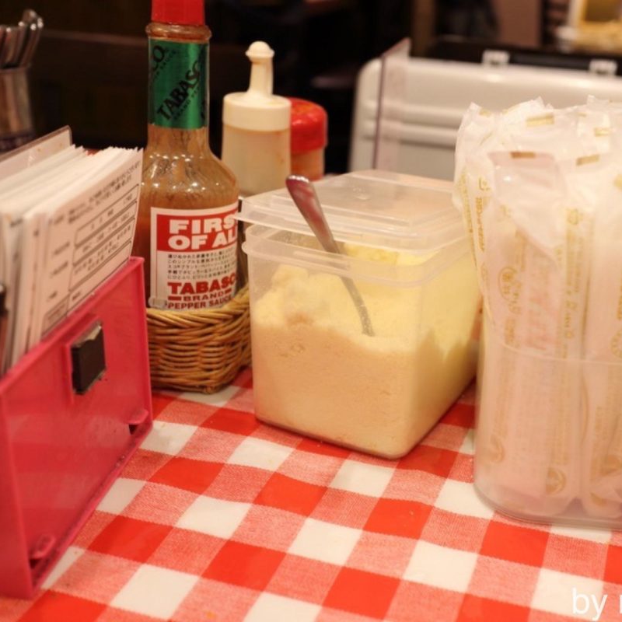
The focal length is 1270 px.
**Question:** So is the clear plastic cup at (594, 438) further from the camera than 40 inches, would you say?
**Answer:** no

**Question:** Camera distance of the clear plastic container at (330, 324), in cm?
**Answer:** I'd say 61 centimetres.

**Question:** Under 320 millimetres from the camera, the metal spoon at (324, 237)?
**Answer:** no

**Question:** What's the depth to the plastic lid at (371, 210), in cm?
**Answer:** 62 centimetres from the camera.

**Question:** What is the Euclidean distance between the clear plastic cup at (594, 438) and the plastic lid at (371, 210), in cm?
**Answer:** Around 16 centimetres.

